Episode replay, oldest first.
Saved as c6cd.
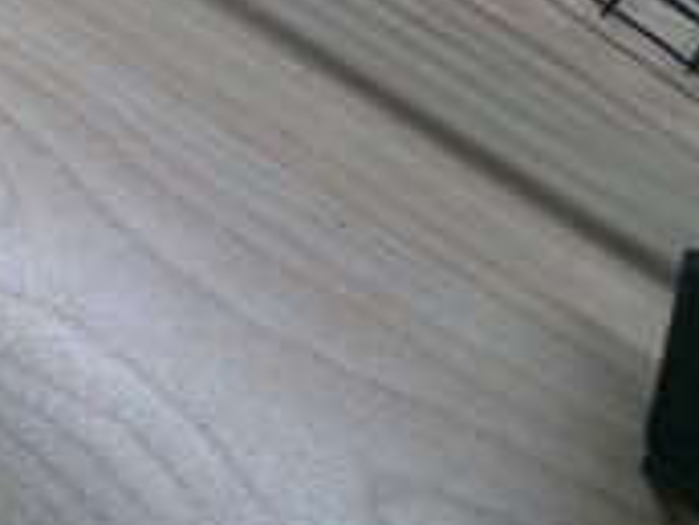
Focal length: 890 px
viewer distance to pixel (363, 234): 111 mm
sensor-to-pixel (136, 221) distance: 106 mm
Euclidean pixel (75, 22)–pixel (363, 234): 50 mm
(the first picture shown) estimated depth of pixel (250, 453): 97 mm
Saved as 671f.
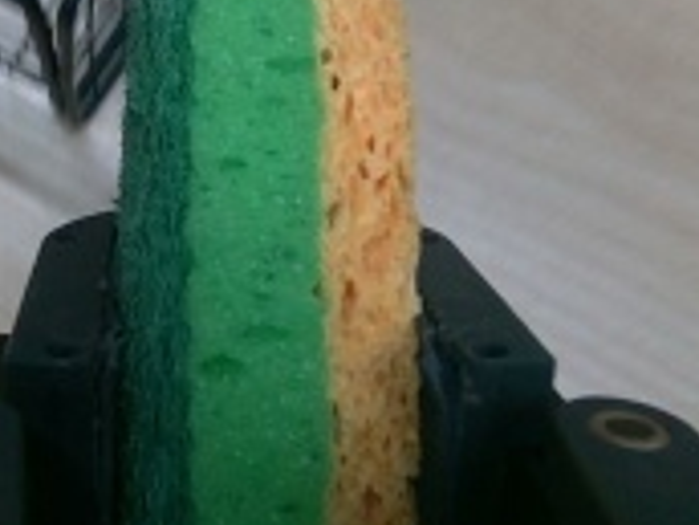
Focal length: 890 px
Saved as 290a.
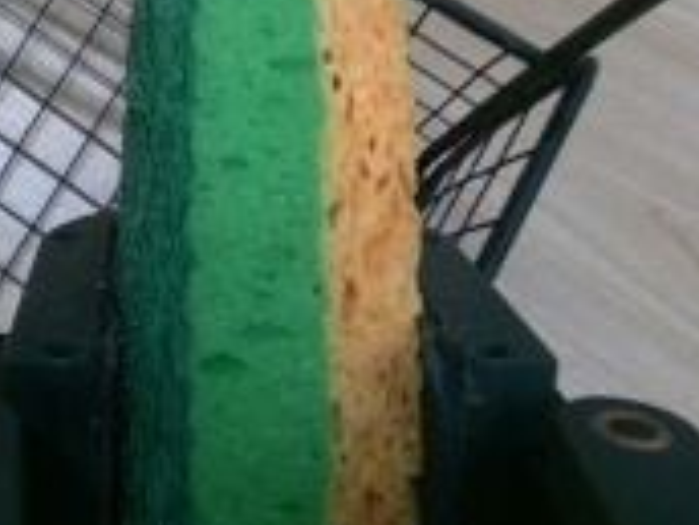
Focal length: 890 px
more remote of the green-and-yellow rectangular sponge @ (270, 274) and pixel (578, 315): Pixel (578, 315)
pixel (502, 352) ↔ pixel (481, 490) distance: 12 mm
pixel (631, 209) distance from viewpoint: 227 mm
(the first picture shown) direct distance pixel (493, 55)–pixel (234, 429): 64 mm
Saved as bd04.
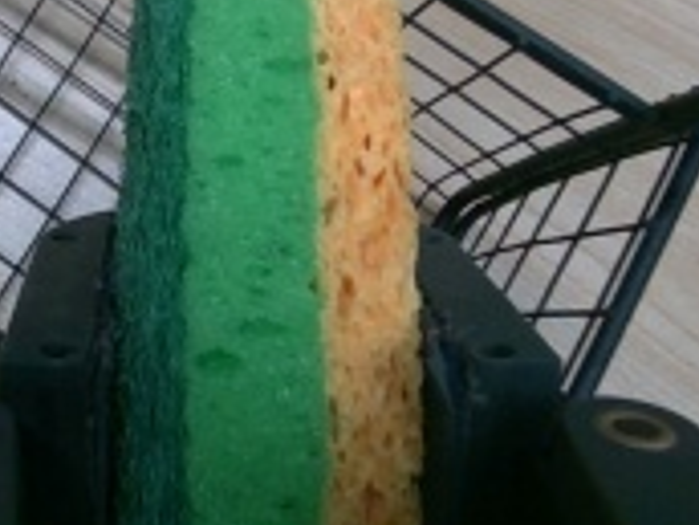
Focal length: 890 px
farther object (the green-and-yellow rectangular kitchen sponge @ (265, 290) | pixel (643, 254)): Pixel (643, 254)
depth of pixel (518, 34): 120 mm
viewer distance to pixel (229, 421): 71 mm
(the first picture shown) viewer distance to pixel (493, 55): 127 mm
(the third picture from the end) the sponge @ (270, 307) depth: 74 mm
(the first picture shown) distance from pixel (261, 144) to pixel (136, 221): 20 mm
